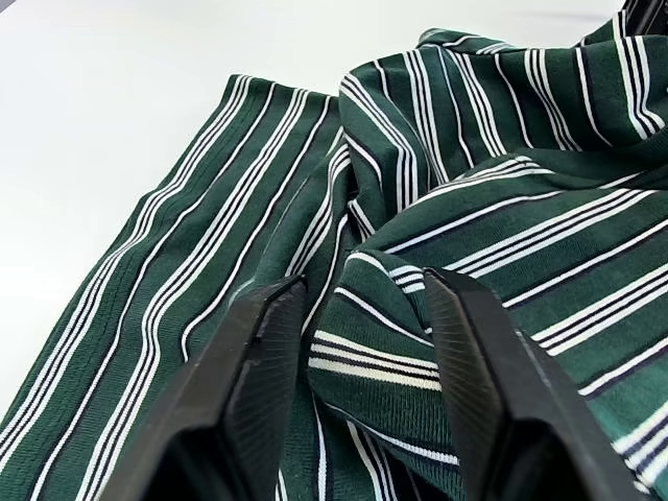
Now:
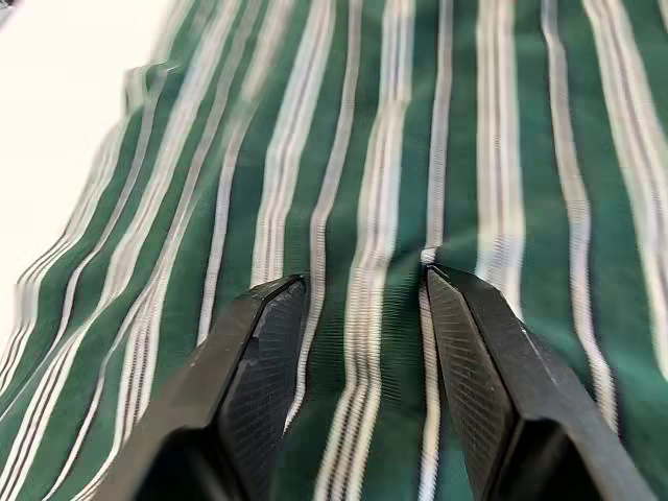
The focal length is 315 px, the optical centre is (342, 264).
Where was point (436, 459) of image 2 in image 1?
out of view
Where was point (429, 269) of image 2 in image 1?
on the gripper
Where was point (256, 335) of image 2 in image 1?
on the gripper
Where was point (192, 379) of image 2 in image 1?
on the gripper
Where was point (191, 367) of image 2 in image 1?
on the gripper
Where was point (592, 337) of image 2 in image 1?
out of view
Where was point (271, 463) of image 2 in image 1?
on the gripper
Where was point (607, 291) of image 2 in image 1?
out of view
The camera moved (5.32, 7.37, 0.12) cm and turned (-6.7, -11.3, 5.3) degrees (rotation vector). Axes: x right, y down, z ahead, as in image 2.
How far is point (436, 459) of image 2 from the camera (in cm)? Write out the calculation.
In image 1: out of view, so can't triangulate
Estimated depth ≈ 7.9 cm
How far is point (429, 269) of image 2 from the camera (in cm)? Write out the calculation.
In image 1: it moves with the camera, so can't triangulate
Estimated depth ≈ 8.9 cm
